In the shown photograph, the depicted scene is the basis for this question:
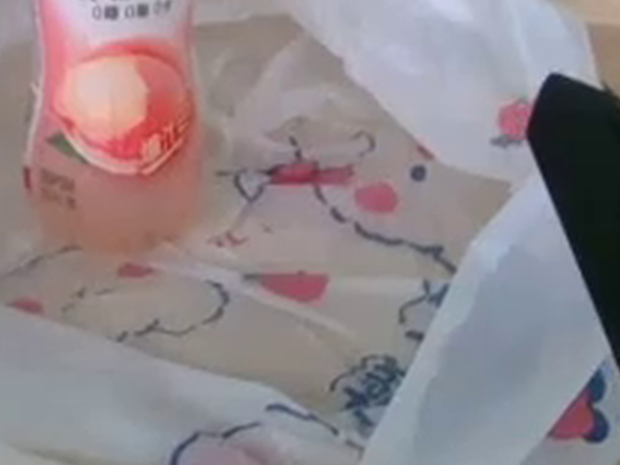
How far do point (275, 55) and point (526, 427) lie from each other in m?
0.223

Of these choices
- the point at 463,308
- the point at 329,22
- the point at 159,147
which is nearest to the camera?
the point at 463,308

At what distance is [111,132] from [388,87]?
0.414ft

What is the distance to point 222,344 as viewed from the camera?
0.320 metres

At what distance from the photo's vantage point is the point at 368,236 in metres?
0.377

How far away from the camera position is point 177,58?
1.066 ft

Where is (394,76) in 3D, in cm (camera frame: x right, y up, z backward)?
(3.1, 6.1, -39.7)

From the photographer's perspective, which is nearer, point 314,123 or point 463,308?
point 463,308

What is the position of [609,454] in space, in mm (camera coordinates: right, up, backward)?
(76, -58, -288)

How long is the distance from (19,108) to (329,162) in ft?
0.426

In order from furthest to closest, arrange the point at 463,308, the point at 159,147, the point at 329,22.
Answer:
1. the point at 329,22
2. the point at 159,147
3. the point at 463,308

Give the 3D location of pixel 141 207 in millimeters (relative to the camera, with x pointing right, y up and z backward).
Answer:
(-60, 8, -342)

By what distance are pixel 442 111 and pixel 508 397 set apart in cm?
15.3

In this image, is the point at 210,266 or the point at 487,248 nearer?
the point at 487,248

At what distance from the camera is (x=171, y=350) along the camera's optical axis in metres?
0.315

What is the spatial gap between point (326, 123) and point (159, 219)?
112mm

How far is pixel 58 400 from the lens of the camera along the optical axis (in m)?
0.276

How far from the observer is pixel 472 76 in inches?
15.00

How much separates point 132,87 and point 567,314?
0.479ft

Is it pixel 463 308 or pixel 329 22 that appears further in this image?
pixel 329 22

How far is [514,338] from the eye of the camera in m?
0.279

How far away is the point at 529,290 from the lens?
0.291 m

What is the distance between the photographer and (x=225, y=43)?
434 millimetres
